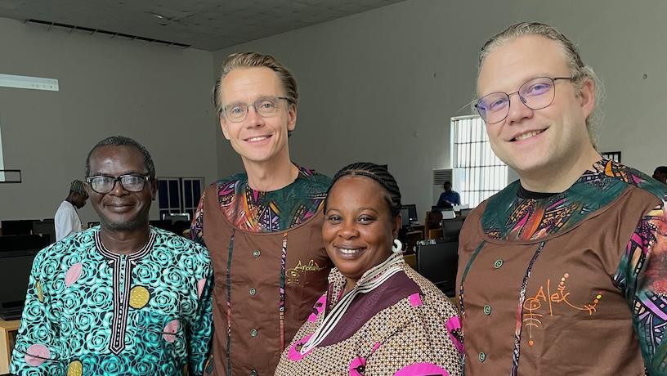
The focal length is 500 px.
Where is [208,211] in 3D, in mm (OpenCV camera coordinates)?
(-477, 89, 1926)

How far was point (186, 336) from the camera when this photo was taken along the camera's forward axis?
5.89 ft

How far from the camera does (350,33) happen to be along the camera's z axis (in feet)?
41.2

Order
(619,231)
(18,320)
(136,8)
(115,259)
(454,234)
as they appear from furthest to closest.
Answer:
(136,8) → (454,234) → (18,320) → (115,259) → (619,231)

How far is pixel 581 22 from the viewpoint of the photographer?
9102 mm

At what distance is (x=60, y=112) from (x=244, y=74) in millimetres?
12459

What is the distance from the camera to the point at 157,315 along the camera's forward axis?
164 cm

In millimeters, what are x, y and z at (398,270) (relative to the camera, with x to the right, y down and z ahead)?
(171, 218, 1323)

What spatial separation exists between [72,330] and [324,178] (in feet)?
3.25

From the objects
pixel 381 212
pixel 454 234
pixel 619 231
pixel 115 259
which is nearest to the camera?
pixel 619 231

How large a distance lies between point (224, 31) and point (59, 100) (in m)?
4.48

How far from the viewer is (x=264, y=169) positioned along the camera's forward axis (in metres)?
1.82

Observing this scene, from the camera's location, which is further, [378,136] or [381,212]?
[378,136]

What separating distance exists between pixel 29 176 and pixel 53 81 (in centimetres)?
244

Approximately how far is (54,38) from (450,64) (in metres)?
9.63

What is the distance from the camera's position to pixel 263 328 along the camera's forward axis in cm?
171

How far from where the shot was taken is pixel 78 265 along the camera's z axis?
5.40ft

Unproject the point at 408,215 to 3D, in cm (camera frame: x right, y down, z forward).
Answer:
(136, 50, 917)

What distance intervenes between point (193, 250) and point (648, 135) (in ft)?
28.9

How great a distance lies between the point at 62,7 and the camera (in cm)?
1112

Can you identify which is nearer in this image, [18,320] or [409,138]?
[18,320]

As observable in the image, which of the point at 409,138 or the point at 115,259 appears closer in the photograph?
the point at 115,259

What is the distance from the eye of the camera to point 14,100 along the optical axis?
38.1 ft
